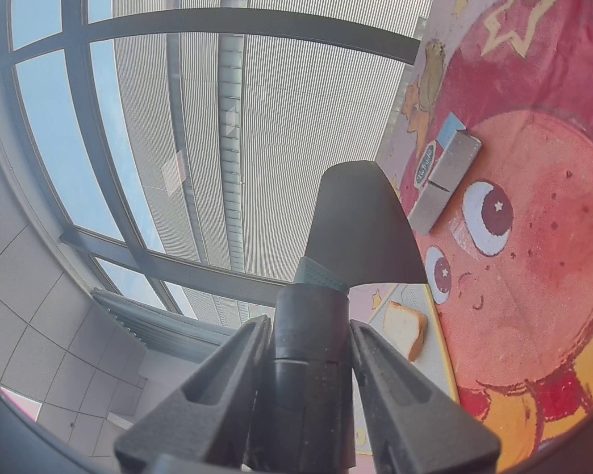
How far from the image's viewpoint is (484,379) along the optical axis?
120 mm

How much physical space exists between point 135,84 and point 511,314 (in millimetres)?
1284

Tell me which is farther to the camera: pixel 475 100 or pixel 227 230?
pixel 227 230

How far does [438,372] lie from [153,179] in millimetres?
1399

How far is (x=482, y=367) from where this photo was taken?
0.126 metres

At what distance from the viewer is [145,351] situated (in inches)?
125.09

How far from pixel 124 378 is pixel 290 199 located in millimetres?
3648

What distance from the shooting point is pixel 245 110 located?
0.830 metres

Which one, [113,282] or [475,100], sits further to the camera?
[113,282]

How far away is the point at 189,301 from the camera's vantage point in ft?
6.983

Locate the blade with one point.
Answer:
(354, 226)

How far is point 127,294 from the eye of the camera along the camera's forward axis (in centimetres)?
229.5

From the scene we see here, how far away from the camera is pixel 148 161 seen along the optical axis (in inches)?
41.97

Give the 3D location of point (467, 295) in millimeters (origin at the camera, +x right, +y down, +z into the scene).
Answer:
(137, 51, 160)

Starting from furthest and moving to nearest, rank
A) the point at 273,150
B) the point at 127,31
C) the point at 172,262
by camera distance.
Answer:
the point at 172,262, the point at 273,150, the point at 127,31

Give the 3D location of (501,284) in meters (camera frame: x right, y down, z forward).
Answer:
(0.138, 0.037, 0.125)

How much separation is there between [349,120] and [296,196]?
445 mm

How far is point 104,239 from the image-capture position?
5.389ft
